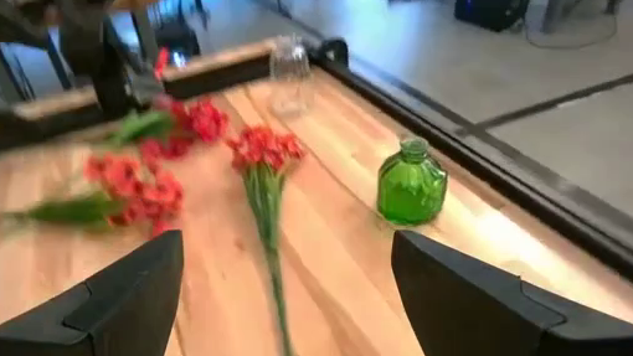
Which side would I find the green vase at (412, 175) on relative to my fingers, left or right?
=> right
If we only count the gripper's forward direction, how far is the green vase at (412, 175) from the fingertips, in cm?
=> 23.4
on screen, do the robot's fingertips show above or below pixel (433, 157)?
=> below
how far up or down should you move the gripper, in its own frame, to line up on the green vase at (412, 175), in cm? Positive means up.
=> -6.2
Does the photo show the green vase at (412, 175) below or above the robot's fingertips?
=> above
